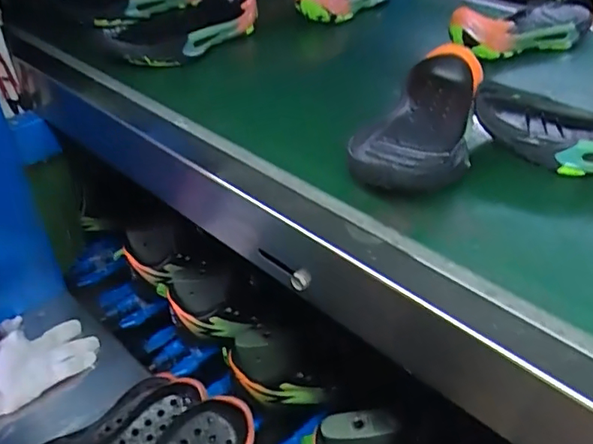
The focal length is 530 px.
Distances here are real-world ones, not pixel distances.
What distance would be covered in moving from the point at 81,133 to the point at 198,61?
180mm

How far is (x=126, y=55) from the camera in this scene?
0.68m

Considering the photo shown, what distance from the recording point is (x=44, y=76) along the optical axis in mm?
681

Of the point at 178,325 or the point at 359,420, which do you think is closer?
the point at 359,420

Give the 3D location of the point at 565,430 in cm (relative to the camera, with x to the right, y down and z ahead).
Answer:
(34.6, 26.9, 68.8)

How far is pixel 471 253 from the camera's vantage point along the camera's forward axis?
1.458 feet

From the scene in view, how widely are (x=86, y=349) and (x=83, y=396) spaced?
0.217 ft

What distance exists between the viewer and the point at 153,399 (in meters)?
0.65

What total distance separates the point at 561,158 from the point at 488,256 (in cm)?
13.9

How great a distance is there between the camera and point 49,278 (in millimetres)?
973

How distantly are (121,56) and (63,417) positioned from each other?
1.642ft

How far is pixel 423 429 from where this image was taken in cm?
60.6

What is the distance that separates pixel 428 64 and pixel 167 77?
35.2 centimetres

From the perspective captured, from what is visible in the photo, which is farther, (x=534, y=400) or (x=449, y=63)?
(x=534, y=400)

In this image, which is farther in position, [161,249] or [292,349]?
[161,249]

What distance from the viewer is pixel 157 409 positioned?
652 mm

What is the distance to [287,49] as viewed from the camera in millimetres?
856

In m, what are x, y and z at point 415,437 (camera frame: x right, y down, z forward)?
(0.136, 0.246, 0.610)

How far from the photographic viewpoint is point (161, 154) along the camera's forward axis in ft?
1.84

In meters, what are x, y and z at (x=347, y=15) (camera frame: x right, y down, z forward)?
(0.082, -0.329, 0.850)

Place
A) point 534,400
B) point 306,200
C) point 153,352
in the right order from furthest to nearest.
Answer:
point 153,352
point 534,400
point 306,200

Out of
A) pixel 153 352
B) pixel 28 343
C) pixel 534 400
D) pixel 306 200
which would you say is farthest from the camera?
pixel 153 352

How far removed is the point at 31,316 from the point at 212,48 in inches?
20.34
